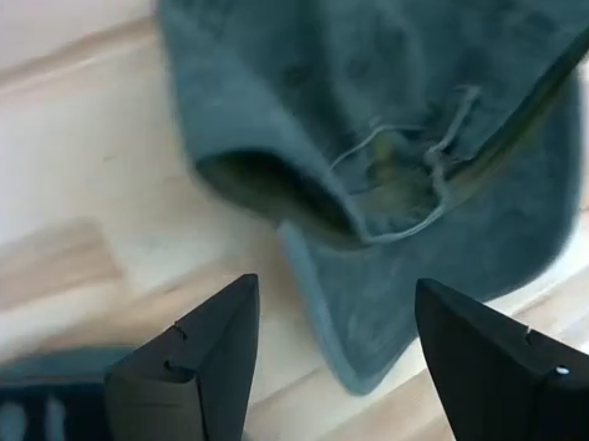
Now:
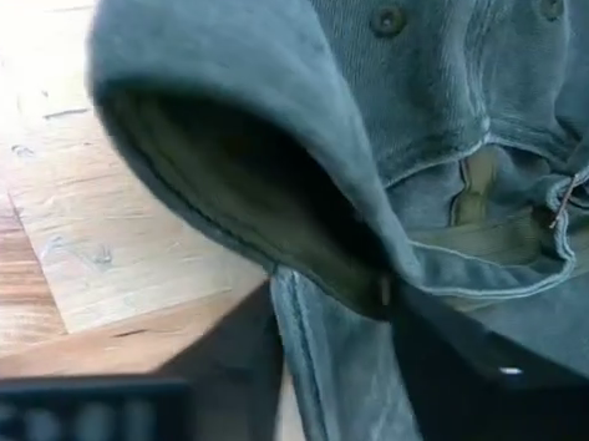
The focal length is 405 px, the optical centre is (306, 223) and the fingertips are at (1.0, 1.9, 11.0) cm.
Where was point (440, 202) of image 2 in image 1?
[359, 174]
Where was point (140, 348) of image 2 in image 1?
[180, 298]
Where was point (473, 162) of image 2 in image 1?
[375, 144]
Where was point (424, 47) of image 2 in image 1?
[322, 87]
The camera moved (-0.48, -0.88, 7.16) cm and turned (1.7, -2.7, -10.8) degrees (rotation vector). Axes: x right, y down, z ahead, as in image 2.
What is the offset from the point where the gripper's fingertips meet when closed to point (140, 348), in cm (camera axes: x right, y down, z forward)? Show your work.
Same point in image 1: (180, 298)
Lens distortion: small
With the camera's turn undone = (180, 298) rotated by (-1.7, 2.7, 10.8) degrees = (187, 286)
Parallax in y = 286 - 348 = -62 px
Pixels from centre = 286 - 223 = 63 px
Depth = (focal length · move down - pixels from centre · move ahead) / parallax = (405 · (-0.88) - 63 · 7.16) / (-62) = (-356.4 - 451.08) / (-62) = -807.48 / (-62) = 13.0 cm
Right of the camera = (x - centre x) · depth / focal length = (140 - 306) · 13.0 / 405 = -5.3 cm
Down from the camera = (y - centre y) · depth / focal length = (348 - 223) · 13.0 / 405 = 4.0 cm
From the fingertips = (right, down, depth) - fingertips = (-5.3, 4.0, 13.0) - (1.0, 1.9, 11.0) = (-6.3, 2.1, 2.0) cm
Between the fingers? no
